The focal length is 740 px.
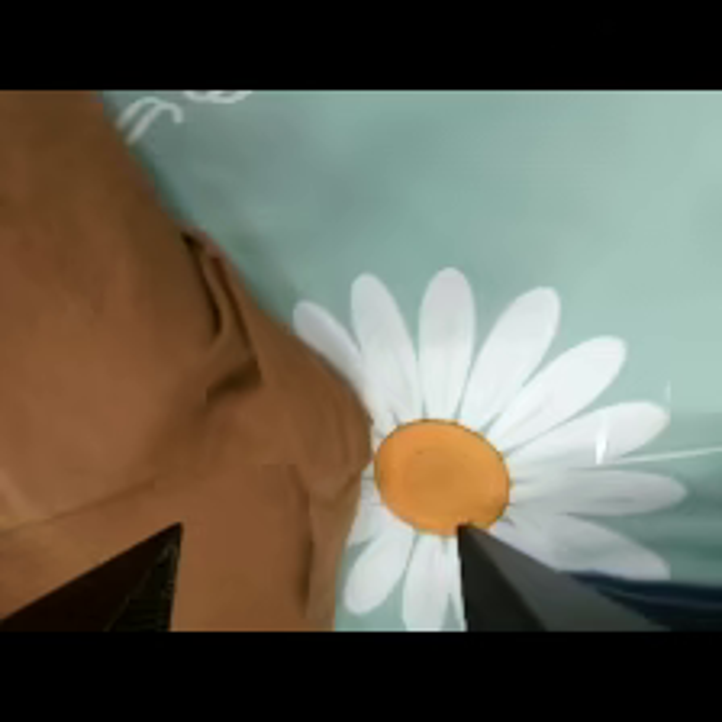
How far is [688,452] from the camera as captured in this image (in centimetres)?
19.9

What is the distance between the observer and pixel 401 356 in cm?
21.4

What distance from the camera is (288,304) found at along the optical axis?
219mm

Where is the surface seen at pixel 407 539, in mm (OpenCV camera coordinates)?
(31, 46, 245)

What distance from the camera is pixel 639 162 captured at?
0.171 meters

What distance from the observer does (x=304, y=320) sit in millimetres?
220

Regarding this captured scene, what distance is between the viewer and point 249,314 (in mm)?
220

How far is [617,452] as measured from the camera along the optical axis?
0.206 metres

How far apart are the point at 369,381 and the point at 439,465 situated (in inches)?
1.35

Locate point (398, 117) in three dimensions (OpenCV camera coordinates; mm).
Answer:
(21, -71, 184)

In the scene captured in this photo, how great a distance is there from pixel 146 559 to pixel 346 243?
0.325 ft

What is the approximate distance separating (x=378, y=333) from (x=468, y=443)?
43mm

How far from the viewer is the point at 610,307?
0.189 meters

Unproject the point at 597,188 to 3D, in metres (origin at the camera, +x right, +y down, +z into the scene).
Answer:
(0.068, -0.051, 0.177)

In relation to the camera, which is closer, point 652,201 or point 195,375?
point 652,201

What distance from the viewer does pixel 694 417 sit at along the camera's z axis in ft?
0.639

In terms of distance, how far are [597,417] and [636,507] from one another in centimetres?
3.1

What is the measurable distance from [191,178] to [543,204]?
0.318 feet

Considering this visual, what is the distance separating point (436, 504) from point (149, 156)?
13.6 cm
